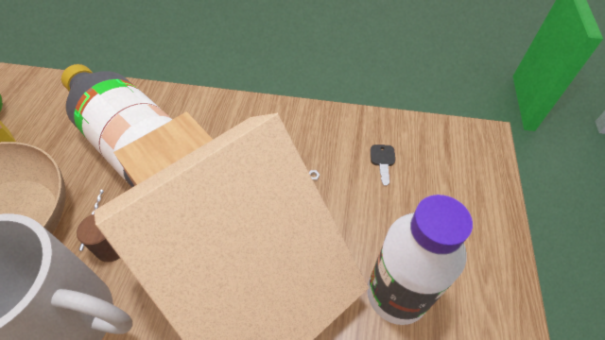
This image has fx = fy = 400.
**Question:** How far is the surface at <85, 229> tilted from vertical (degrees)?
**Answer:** About 90°

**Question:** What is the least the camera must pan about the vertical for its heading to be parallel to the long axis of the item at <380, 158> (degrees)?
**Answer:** About 3°

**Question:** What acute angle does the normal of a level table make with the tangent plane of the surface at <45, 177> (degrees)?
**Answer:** About 41°

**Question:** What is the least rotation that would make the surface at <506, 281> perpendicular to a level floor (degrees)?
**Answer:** About 90°

